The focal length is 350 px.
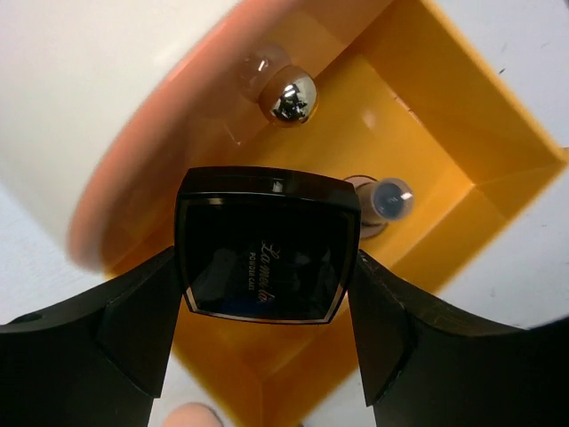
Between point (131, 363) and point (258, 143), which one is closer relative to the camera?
point (131, 363)

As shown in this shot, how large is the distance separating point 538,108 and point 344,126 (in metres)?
0.261

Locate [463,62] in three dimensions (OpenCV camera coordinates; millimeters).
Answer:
(101, -83, 187)

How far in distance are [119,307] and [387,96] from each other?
9.07 inches

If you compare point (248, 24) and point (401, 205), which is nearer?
point (248, 24)

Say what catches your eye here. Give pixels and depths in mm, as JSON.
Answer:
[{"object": "square black compact", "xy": [267, 253], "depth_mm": 130}, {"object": "foundation bottle", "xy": [378, 203], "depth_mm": 149}, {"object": "open orange drawer", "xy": [462, 133], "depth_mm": 226}]

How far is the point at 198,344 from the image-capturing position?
18.7cm

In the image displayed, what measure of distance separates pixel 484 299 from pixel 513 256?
5.3 cm

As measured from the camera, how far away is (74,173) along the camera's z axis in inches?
3.86

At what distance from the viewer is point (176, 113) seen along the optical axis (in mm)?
97

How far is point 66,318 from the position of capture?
74 mm

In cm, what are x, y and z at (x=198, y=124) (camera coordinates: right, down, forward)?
(-2.5, -2.9, 11.1)

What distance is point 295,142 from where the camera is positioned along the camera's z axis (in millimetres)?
245

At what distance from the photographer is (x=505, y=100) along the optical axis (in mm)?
183

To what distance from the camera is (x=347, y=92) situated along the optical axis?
0.249m

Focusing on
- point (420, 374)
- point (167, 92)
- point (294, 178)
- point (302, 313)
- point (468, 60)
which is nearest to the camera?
point (420, 374)

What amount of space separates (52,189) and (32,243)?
271 millimetres

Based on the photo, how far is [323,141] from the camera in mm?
247
